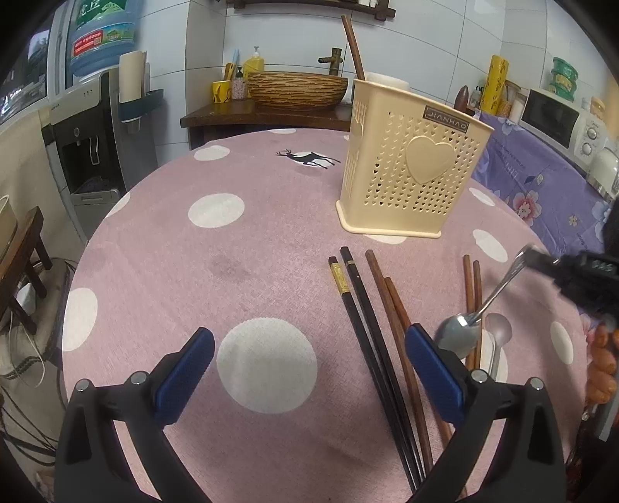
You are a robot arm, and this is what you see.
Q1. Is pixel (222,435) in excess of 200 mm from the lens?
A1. Nope.

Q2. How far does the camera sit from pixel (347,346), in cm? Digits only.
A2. 16.1

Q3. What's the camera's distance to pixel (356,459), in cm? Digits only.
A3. 10.4

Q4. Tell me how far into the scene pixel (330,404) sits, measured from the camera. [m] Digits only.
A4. 0.131

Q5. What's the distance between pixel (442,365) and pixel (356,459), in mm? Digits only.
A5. 91

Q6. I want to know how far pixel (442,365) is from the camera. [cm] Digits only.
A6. 7.2

